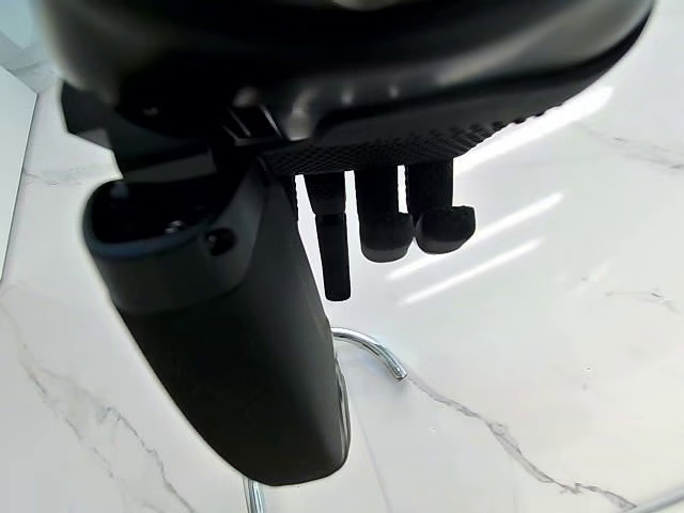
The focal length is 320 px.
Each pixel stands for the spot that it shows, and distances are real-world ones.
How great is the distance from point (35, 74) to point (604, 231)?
124.2cm

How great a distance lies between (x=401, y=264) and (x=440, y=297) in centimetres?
7.3

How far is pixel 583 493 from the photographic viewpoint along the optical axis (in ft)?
1.096

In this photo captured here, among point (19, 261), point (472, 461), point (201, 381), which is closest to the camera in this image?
point (201, 381)

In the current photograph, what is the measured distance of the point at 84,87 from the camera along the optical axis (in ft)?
0.166

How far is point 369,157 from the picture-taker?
0.076 meters

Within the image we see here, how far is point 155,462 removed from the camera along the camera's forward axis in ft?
1.470

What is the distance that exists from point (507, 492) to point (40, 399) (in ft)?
2.325

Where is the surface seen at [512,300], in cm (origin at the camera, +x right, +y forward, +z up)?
(21.6, 42.4, -5.3)

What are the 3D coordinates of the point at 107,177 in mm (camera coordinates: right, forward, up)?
(-511, 682, 176)

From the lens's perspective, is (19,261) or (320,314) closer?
(320,314)

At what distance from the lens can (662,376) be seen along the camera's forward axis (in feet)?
1.167

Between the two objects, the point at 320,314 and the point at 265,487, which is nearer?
the point at 320,314

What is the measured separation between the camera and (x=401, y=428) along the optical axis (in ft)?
1.305

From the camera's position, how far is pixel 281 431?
0.065 metres

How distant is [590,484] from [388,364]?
244 millimetres

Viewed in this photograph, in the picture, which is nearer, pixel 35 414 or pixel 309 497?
pixel 309 497

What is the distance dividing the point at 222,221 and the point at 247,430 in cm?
4.1

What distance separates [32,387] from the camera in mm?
538

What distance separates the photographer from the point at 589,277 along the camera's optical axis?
0.414m

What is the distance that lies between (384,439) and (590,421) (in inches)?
9.19

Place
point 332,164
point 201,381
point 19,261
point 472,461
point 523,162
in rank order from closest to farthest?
1. point 201,381
2. point 332,164
3. point 472,461
4. point 523,162
5. point 19,261

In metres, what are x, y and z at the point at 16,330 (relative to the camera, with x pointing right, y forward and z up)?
(-0.618, 0.588, -0.130)
